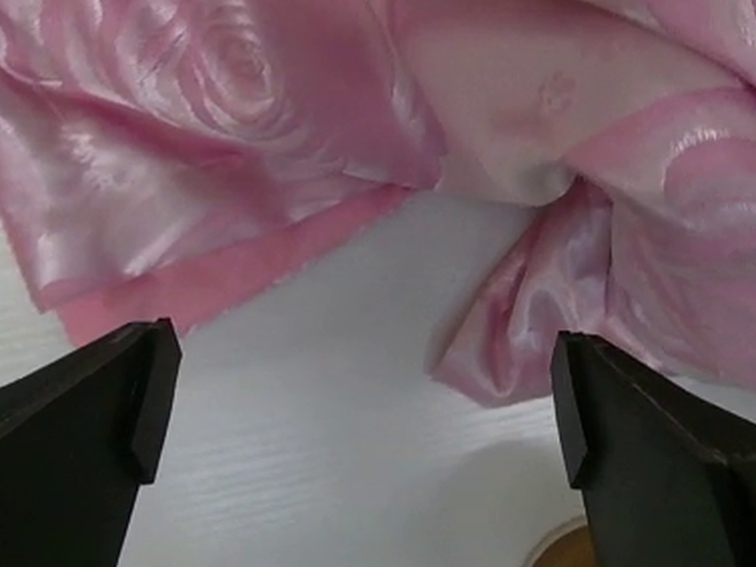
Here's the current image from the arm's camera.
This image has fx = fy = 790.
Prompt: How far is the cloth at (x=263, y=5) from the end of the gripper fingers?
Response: About 15.9 centimetres

